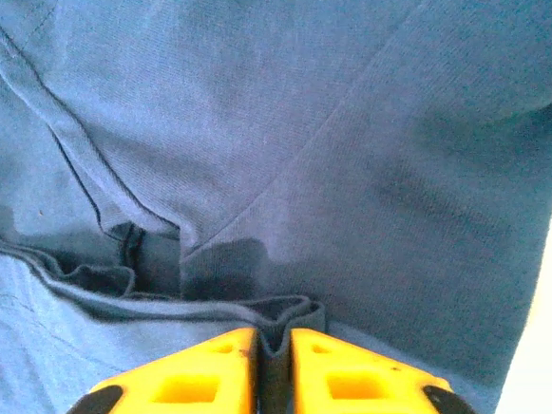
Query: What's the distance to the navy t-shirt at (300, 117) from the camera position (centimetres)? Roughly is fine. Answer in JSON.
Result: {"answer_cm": 10}
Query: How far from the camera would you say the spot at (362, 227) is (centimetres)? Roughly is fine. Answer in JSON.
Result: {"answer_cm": 9}
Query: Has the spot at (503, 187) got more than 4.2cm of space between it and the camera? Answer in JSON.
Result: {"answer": true}
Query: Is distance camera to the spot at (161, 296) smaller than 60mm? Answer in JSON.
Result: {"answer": false}
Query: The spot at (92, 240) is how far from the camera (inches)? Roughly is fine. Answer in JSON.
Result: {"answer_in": 5}
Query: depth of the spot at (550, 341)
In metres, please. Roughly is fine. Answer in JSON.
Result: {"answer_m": 0.09}
